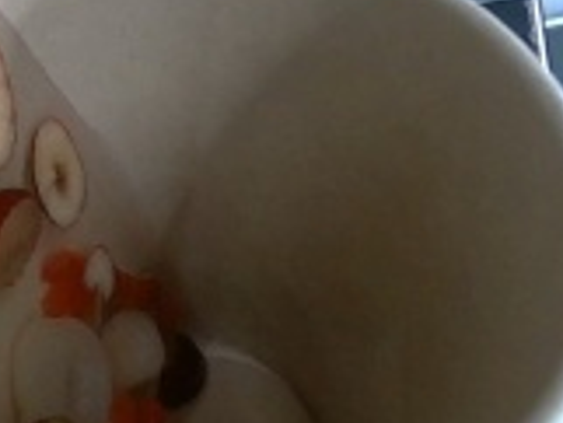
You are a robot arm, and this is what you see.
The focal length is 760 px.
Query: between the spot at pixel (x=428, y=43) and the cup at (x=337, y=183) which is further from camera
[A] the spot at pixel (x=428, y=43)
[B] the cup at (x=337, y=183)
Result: B
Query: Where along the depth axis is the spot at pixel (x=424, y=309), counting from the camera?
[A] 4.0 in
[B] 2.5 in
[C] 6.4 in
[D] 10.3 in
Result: A
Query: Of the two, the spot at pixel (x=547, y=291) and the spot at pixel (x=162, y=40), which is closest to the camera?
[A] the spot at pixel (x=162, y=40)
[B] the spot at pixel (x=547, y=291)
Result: B
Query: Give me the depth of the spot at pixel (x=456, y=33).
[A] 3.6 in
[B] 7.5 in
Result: A
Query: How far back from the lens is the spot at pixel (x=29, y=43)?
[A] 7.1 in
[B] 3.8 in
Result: B
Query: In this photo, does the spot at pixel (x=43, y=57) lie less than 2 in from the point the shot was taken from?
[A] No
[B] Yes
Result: A
